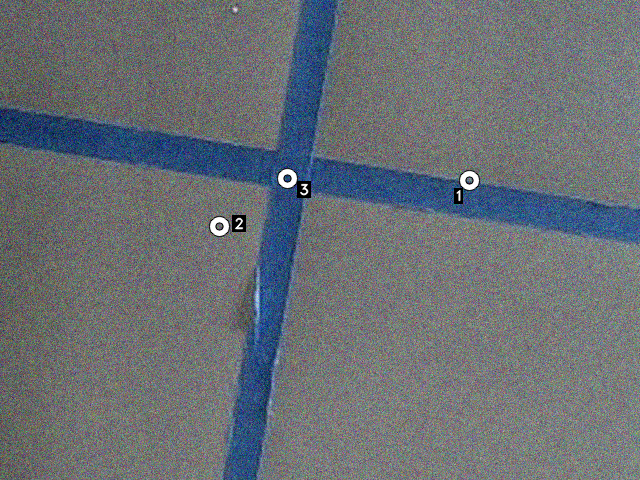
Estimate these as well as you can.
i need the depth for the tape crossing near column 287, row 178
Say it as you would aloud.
three hundred sixteen millimetres
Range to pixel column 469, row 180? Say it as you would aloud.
three hundred twenty-one millimetres
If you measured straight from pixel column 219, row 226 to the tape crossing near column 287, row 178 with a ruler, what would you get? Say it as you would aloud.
twenty-three millimetres
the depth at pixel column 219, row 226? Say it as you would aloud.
three hundred fifteen millimetres
